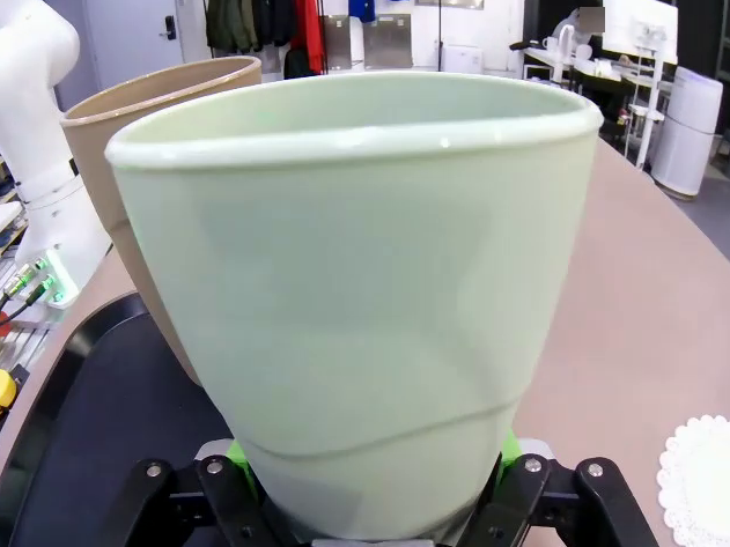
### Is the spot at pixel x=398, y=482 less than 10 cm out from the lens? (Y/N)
Y.

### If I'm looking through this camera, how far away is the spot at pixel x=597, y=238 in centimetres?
27.9

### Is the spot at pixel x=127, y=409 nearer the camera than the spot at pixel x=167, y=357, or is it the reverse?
spot at pixel x=127, y=409

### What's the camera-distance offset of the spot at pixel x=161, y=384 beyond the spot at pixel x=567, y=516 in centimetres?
12.6

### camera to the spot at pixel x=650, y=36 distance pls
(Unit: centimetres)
185.2

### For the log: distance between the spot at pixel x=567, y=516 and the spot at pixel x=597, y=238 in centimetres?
24.7

